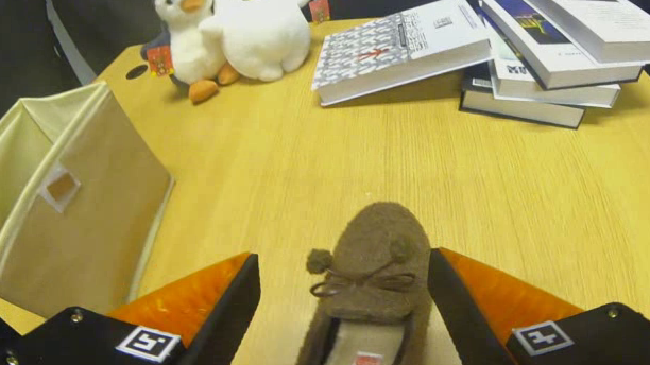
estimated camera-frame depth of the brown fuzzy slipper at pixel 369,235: 27.5 centimeters
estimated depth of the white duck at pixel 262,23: 46.6 centimeters
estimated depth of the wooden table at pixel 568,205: 30.3 centimeters
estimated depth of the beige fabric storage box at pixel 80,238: 26.5 centimeters
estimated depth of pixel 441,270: 14.1 centimeters
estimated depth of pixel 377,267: 24.7 centimeters
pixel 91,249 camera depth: 27.9 centimeters
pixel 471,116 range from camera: 40.6 centimeters
